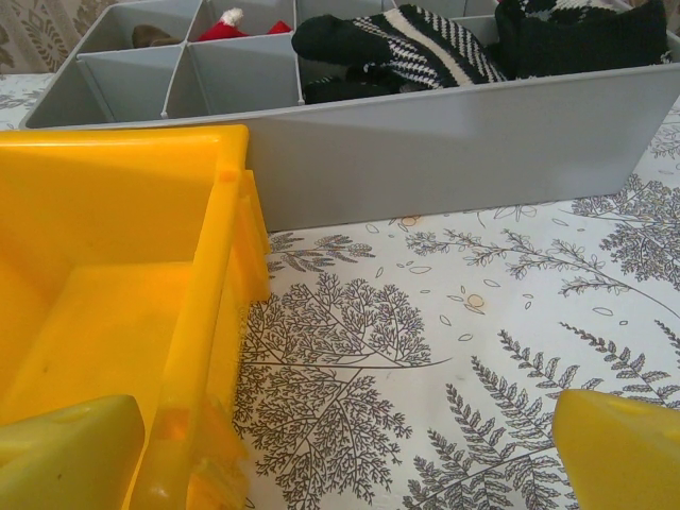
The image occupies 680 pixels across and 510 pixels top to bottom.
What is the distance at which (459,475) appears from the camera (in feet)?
0.499

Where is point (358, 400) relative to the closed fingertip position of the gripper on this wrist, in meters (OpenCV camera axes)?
(0.005, 0.025, 0.080)

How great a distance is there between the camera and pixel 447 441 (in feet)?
0.526

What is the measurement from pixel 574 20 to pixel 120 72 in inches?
9.90

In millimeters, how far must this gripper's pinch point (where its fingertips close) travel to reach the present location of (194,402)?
37

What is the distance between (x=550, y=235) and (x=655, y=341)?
0.232 feet

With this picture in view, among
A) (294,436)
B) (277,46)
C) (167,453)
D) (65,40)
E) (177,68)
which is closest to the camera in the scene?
(167,453)

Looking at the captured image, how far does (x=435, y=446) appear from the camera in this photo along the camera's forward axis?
159 millimetres

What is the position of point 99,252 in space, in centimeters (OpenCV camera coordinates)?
(-12.7, -0.1, 21.4)

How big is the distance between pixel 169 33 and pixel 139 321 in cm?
21.2

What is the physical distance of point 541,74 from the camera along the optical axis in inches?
7.74

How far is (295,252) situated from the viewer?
22.8 cm

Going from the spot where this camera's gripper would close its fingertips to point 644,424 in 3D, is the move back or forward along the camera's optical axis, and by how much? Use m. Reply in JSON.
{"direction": "back", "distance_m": 0.021}

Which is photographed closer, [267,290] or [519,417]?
[519,417]

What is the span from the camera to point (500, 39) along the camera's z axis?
21.6 cm

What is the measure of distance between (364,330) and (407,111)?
0.334 ft

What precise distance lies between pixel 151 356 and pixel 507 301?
6.64 inches

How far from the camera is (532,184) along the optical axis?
23.1cm

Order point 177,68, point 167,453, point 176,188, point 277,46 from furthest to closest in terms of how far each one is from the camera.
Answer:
point 277,46
point 177,68
point 176,188
point 167,453

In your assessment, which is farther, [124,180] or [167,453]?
[124,180]

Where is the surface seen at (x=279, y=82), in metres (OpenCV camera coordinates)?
(-0.038, -0.103, 0.248)

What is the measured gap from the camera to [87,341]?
192 millimetres

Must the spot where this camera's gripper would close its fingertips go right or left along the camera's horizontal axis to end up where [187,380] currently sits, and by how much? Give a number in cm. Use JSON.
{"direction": "left", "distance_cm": 3.9}

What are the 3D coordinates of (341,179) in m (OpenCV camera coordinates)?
(-0.001, -0.039, 0.212)

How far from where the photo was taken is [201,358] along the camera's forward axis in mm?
106

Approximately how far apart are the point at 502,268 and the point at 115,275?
0.663 ft

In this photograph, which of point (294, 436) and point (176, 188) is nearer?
point (294, 436)
